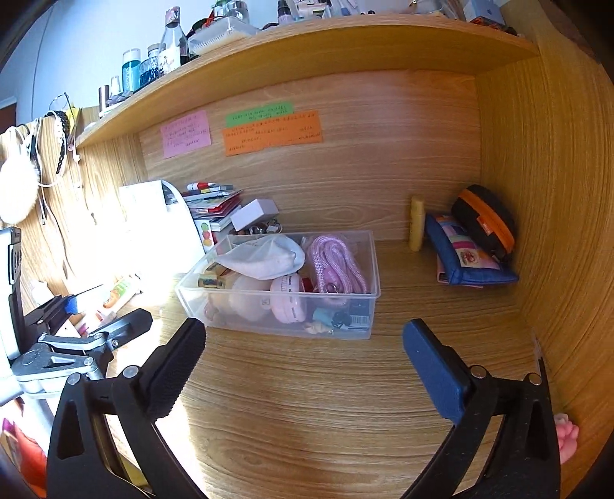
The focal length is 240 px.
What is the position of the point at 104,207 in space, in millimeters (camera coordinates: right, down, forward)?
(-451, -107, 389)

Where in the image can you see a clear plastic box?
[286, 330]

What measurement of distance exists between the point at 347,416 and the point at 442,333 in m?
0.153

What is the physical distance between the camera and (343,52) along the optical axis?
0.739 ft

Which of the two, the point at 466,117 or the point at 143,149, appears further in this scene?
the point at 143,149

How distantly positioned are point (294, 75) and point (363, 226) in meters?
0.320

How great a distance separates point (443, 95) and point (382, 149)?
16.9 centimetres

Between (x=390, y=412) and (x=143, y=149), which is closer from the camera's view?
(x=390, y=412)

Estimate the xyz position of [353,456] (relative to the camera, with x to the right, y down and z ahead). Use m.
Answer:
(0.043, 0.171, 0.144)

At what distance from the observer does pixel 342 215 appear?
1.543 feet

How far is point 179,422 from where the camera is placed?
0.183m

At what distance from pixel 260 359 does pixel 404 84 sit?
48.7cm

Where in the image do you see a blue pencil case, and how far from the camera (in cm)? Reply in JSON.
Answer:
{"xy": [468, 257], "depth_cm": 27.1}

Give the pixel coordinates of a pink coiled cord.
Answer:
(336,263)

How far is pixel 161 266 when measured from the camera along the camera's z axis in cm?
46.8

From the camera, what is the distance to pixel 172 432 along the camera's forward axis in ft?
0.558

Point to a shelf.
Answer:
(307, 50)

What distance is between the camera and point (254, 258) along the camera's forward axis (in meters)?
0.270

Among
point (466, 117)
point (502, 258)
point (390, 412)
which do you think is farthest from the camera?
point (466, 117)

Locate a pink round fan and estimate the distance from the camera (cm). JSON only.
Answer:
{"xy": [288, 298], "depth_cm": 24.9}

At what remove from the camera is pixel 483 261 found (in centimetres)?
26.3

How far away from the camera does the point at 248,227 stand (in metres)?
0.457

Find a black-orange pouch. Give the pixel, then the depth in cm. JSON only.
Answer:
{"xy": [486, 223], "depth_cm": 25.9}
